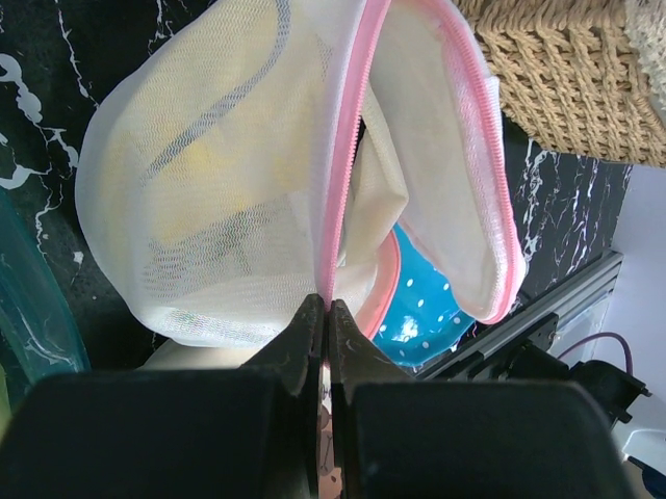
Point to the blue dotted plate, then give the depth in cm.

(x=423, y=308), 39.9 cm

